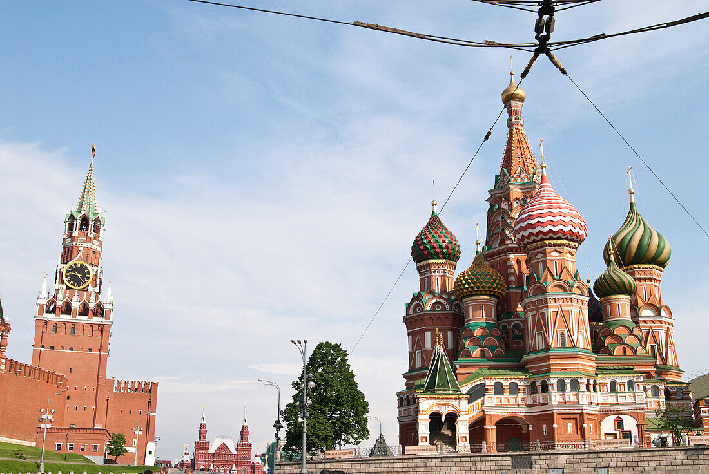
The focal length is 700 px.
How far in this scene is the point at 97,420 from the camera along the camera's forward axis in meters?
68.1

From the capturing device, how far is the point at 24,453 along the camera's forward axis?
154ft

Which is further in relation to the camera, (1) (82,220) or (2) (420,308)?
(1) (82,220)

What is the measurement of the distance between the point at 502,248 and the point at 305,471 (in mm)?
25549

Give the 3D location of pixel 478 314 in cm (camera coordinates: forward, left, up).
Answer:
(4406, -779, -488)

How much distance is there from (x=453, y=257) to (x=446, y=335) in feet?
18.8

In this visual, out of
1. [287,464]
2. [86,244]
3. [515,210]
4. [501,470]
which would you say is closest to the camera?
[501,470]

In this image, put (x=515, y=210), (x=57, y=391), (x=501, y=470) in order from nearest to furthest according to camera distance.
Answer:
1. (x=501, y=470)
2. (x=515, y=210)
3. (x=57, y=391)

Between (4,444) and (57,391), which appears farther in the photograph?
(57,391)

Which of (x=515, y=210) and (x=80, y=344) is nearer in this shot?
(x=515, y=210)

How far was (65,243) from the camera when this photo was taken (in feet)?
250

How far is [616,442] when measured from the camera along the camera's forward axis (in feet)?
99.4

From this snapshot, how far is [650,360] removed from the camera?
41.1m

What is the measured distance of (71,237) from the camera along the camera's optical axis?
7594 cm

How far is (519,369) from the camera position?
136 feet

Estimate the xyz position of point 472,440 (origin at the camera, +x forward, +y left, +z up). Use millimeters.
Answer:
(40094, -6721, -11656)

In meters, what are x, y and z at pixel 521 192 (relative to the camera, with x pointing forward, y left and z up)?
(49.53, -11.76, 3.16)

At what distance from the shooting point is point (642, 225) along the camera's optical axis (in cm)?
4866

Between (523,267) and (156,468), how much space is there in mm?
38818

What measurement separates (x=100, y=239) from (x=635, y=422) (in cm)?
5953

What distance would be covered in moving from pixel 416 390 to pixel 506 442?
20.3ft

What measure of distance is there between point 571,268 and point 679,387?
35.4 feet

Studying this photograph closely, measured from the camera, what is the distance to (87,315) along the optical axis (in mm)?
72688
